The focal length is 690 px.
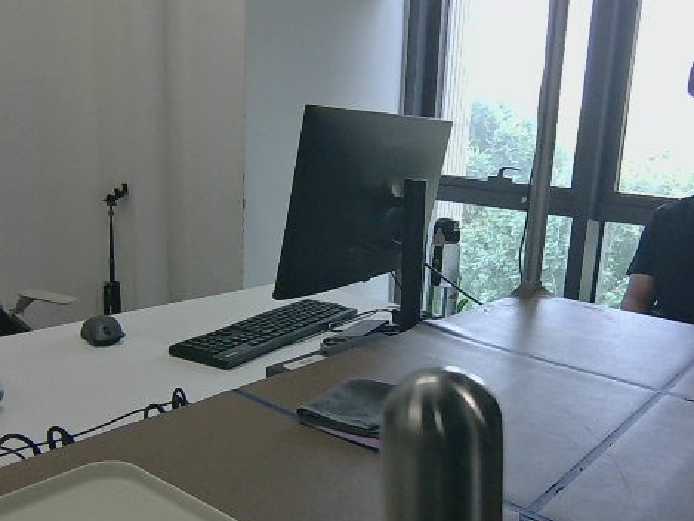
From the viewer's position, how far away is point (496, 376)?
92.4 centimetres

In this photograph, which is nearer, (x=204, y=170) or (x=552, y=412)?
(x=552, y=412)

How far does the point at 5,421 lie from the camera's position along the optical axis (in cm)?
95.6

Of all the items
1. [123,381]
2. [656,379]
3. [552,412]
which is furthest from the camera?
[123,381]

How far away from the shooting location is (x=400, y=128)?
128.2 cm

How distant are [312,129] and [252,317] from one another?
0.531 m

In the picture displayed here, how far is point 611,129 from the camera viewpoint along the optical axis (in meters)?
2.582

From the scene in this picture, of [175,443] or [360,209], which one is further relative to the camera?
[360,209]

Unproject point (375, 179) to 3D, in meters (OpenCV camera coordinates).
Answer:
(0.051, -0.144, 1.243)

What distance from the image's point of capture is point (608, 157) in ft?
8.536

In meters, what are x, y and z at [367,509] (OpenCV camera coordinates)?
(0.018, 0.216, 0.586)

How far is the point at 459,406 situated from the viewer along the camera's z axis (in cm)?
11.5

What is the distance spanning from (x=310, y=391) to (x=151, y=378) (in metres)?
0.395

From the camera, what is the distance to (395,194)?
1.318 metres

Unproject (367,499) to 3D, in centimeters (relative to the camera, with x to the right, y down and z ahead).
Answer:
(1.8, 21.3, 60.2)

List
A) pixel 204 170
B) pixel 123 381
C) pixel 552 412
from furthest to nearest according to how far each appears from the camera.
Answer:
pixel 204 170 → pixel 123 381 → pixel 552 412

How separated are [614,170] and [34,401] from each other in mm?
2227

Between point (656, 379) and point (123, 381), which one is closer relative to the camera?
point (656, 379)

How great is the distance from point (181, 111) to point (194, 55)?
20.5 centimetres

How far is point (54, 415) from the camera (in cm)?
98.1

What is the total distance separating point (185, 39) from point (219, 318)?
1355 mm

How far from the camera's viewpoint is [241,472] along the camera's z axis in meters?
0.645

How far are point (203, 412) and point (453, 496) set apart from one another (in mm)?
704
